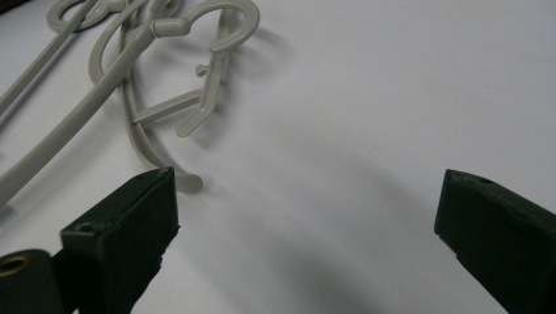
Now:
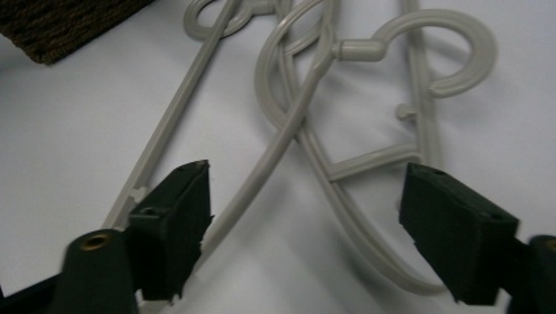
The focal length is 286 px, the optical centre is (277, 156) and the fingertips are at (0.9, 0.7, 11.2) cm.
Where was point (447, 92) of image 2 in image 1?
[220, 48]
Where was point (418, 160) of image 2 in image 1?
[199, 99]
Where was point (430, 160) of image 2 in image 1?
[206, 98]
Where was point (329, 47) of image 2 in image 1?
[147, 27]
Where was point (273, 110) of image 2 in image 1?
[98, 76]
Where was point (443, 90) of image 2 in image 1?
[218, 48]
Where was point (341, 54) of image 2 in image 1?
[155, 31]
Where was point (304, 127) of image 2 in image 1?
[125, 86]
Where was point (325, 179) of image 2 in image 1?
[129, 122]
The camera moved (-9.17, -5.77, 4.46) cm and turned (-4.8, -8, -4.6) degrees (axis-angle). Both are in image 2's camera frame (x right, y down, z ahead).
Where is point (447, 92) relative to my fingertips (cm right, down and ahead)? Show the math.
Match in image 1: (220, 48)
Lens distortion: small
Corrected for the turn = (220, 48) rotated by (4.8, 8, 4.6) degrees = (269, 19)
Parallax in x = 269 − 447 = -178 px
Pixels from centre = 269 − 277 = -8 px
Depth = (focal length × move right − pixels from centre × move ahead) ÷ parallax = (286 × (-9.17) − (-8) × 4.46) ÷ (-178) = (-2622.62 − (-35.68)) ÷ (-178) = -2586.94 ÷ (-178) = 14.5 cm
Right of the camera = (x − centre x) × depth ÷ focal length = (447 − 277) × 14.5 ÷ 286 = 8.6 cm
Down from the camera = (y − centre y) × depth ÷ focal length = (92 − 156) × 14.5 ÷ 286 = -3.2 cm
From the fingertips = (right, down, depth) − fingertips = (8.6, -3.2, 14.5) − (0.9, 0.7, 11.2) = (7.7, -3.9, 3.3) cm
Would the fingertips close on that exact spot? no
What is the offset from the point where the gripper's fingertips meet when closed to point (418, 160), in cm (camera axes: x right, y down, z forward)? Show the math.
Match in image 1: (199, 99)
Lens distortion: small
Corrected for the turn = (199, 99) rotated by (4.8, 8, 4.6) degrees = (245, 71)
Parallax in x = 245 − 418 = -173 px
Pixels from centre = 245 − 277 = -32 px
Depth = (focal length × move right − pixels from centre × move ahead) ÷ parallax = (286 × (-9.17) − (-32) × 4.46) ÷ (-173) = (-2622.62 − (-142.72)) ÷ (-173) = -2479.9 ÷ (-173) = 14.3 cm
Right of the camera = (x − centre x) × depth ÷ focal length = (418 − 277) × 14.3 ÷ 286 = 7.1 cm
Down from the camera = (y − centre y) × depth ÷ focal length = (160 − 156) × 14.3 ÷ 286 = 0.2 cm
From the fingertips = (right, down, depth) − fingertips = (7.1, 0.2, 14.3) − (0.9, 0.7, 11.2) = (6.2, -0.5, 3.1) cm
Would the fingertips close on that exact spot? no
